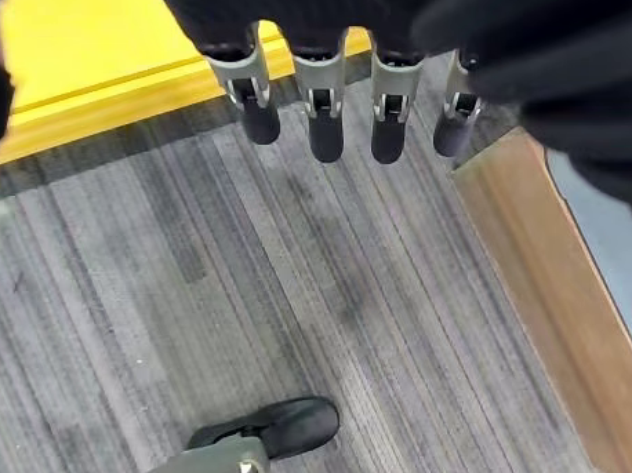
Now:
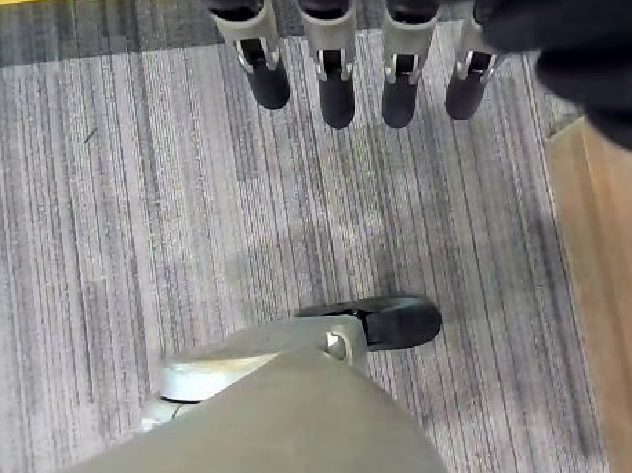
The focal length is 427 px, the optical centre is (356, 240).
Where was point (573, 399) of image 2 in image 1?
[534, 385]
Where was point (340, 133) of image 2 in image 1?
[273, 211]
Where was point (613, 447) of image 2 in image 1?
[575, 414]
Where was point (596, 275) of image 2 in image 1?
[524, 279]
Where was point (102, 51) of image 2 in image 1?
[6, 192]
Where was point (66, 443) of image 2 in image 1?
out of view
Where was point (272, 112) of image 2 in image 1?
[202, 208]
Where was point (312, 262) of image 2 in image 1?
[282, 339]
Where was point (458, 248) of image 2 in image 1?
[407, 286]
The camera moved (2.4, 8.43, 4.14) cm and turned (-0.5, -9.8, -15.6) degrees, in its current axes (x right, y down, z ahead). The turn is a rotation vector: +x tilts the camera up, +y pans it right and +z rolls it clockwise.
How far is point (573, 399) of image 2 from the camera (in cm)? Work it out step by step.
In image 1: (534, 385)
Lens distortion: small
Corrected for the turn = (534, 385) rotated by (0.5, 9.8, 15.6) degrees = (575, 449)
Disparity in y = 449 - 399 = 50 px
Pixels from centre = 449 - 240 = 209 px
Depth = (focal length · move down - pixels from centre · move ahead) / disparity = (427 · 8.43 - 209 · 4.14) / 50 = (3599.61 - 865.26) / 50 = 2734.35 / 50 = 54.7 cm
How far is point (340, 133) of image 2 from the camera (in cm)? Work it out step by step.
In image 1: (273, 211)
Lens distortion: small
Corrected for the turn = (273, 211) rotated by (0.5, 9.8, 15.6) degrees = (357, 197)
Disparity in y = 197 - 133 = 64 px
Pixels from centre = 197 - 240 = -43 px
Depth = (focal length · move down - pixels from centre · move ahead) / disparity = (427 · 8.43 - (-43) · 4.14) / 64 = (3599.61 - (-178.02)) / 64 = 3777.63 / 64 = 59.0 cm
